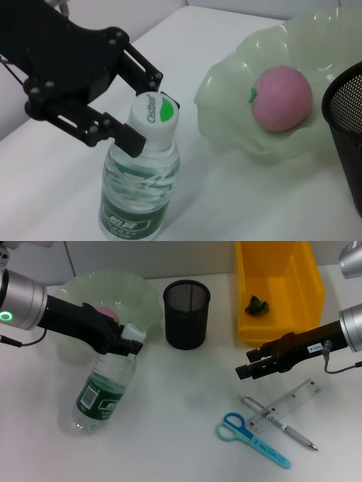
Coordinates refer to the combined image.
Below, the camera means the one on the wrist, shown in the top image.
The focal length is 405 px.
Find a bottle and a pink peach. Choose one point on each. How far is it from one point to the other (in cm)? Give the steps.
Bottle: at (138, 194), depth ≈ 31.5 cm
Pink peach: at (282, 97), depth ≈ 39.1 cm
Offset across the image ≈ 15.1 cm
Depth offset = 39.1 − 31.5 = 7.6 cm
Straight-line distance = √(offset across the image² + depth offset²) = √(15.1² + 7.6²) = 16.9 cm
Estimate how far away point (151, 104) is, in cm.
28.7
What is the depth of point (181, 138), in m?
0.50
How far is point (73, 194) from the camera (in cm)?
51.3
